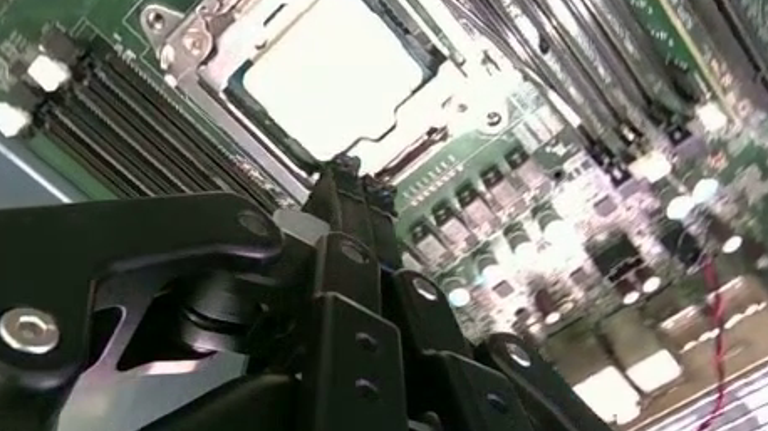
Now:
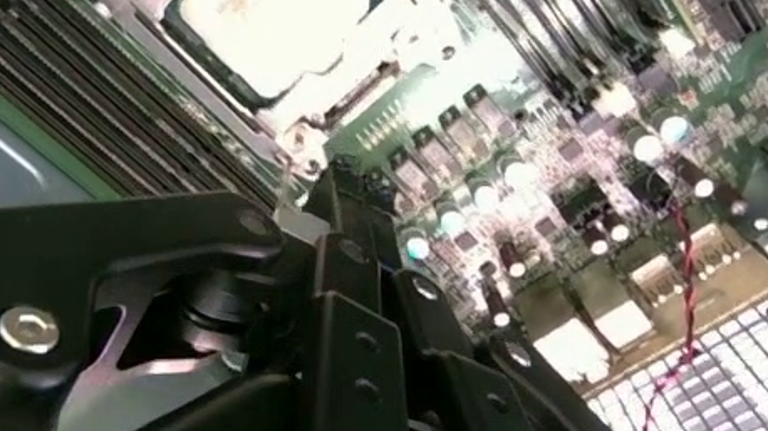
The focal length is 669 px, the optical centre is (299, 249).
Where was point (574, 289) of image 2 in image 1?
[604, 333]
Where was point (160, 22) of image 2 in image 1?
[223, 91]
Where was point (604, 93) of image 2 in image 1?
[641, 158]
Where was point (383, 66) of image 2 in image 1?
[431, 131]
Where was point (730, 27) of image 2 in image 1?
[759, 98]
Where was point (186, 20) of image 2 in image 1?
[248, 89]
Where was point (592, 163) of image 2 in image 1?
[625, 218]
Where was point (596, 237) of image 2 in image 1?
[629, 288]
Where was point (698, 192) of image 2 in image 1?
[727, 248]
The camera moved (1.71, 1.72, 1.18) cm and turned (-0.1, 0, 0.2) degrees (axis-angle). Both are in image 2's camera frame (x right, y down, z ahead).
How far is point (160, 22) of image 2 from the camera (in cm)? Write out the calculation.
Match in image 1: (223, 91)
Lens distortion: small
Corrected for the turn = (223, 91) rotated by (0.1, 0, -0.2) degrees = (222, 90)
Parallax in y = 90 - 22 = 68 px
Pixels from centre = 90 - 249 = -159 px
Depth = (focal length * move down - pixels from centre * move ahead) / parallax = (669 * 1.72 - (-159) * 1.18) / 68 = (1150.68 - (-187.62)) / 68 = 1338.3 / 68 = 19.7 cm
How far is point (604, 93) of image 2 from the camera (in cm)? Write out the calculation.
Match in image 1: (641, 158)
Lens distortion: small
Corrected for the turn = (641, 158) rotated by (0.1, 0, -0.2) degrees = (641, 156)
Parallax in y = 156 - 93 = 63 px
Pixels from centre = 156 - 249 = -93 px
Depth = (focal length * move down - pixels from centre * move ahead) / parallax = (669 * 1.72 - (-93) * 1.18) / 63 = (1150.68 - (-109.74)) / 63 = 1260.42 / 63 = 20.0 cm
